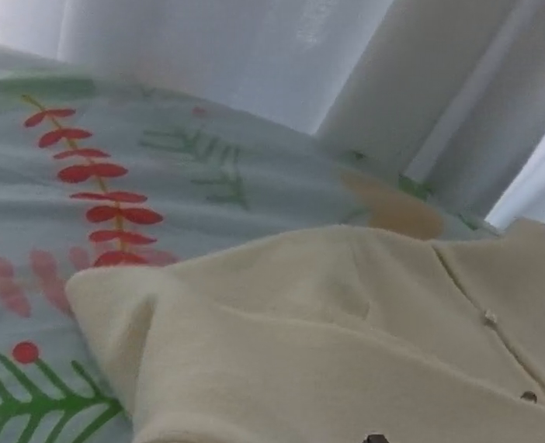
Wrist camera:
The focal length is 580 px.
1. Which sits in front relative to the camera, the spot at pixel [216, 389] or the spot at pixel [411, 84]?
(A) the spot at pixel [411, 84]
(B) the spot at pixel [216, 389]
B
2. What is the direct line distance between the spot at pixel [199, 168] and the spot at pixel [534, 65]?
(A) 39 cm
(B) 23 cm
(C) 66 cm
B
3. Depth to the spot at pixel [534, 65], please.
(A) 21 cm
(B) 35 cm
B
